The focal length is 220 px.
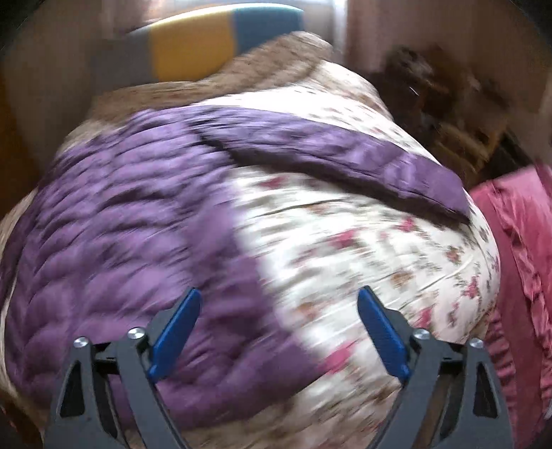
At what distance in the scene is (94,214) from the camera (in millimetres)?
261

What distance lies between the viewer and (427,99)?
0.993 meters

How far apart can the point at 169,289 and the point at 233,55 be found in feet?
3.467

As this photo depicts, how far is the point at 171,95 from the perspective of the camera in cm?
79.7

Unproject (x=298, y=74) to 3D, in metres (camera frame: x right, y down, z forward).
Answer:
(0.103, -0.706, 0.861)

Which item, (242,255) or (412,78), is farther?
(412,78)

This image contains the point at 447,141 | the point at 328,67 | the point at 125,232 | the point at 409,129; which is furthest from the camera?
the point at 409,129

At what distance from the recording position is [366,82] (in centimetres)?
70.4

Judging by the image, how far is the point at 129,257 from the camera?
230 mm

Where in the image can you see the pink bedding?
(527, 243)

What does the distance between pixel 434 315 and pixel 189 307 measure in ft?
0.801

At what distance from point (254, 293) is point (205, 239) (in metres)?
0.091

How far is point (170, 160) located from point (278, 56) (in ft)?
2.928

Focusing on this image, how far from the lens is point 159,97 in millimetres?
787

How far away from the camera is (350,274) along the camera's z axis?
22.2 cm

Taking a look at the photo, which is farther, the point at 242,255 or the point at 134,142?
the point at 134,142

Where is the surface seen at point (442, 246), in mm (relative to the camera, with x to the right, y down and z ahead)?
(237, 29, 247)

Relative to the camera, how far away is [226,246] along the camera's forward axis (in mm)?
231
